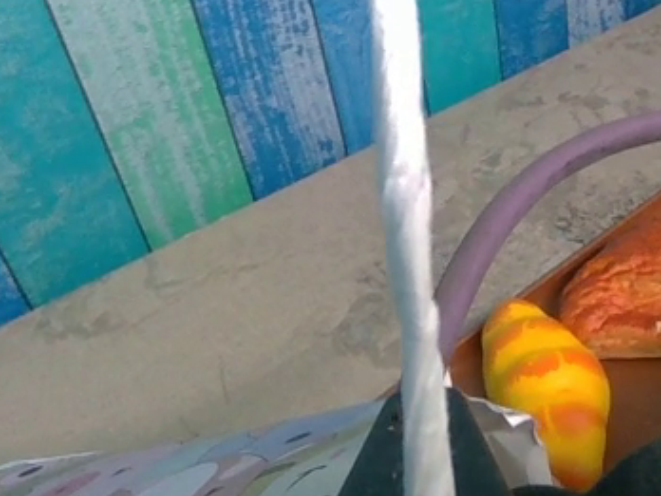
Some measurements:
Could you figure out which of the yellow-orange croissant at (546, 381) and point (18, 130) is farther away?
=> That would be point (18, 130).
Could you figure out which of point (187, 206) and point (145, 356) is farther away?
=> That would be point (187, 206).
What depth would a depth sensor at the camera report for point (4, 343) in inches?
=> I'd estimate 21.7 inches.
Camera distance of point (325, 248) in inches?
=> 22.1 inches from the camera.
